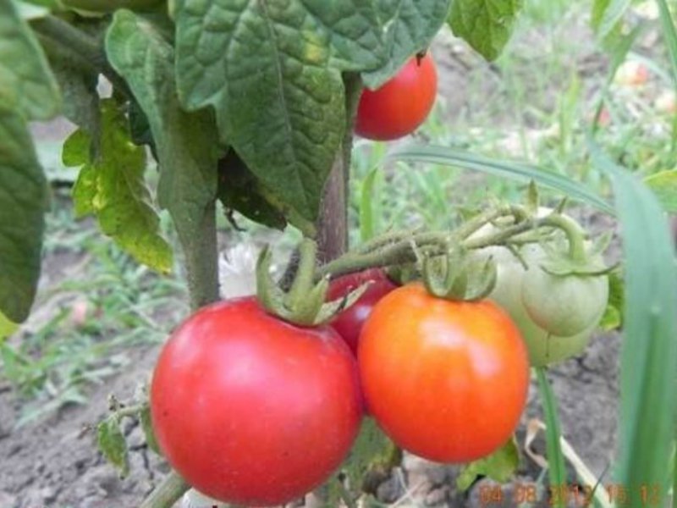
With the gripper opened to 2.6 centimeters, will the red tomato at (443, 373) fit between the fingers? nope
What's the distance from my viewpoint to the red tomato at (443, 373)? 60.2 centimeters
